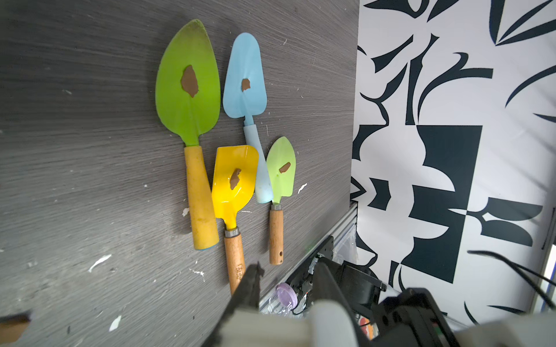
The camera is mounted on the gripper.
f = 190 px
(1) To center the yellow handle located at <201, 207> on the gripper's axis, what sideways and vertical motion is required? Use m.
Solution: Left by 0.083 metres, down by 0.035 metres.
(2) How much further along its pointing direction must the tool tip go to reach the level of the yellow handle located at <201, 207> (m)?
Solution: Around 0.095 metres.
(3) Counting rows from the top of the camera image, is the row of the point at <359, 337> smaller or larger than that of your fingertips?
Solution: Larger.
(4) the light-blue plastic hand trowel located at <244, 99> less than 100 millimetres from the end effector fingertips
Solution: No.
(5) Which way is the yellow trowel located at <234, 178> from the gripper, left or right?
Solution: Left.
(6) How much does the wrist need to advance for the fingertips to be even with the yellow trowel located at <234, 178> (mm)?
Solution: Around 149 millimetres.
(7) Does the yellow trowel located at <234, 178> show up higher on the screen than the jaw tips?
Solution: Yes.
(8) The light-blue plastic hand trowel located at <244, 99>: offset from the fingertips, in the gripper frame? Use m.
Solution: Left by 0.050 metres, up by 0.049 metres, forward by 0.197 metres.
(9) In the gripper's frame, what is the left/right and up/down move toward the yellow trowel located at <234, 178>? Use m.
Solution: Left by 0.061 metres, down by 0.034 metres.
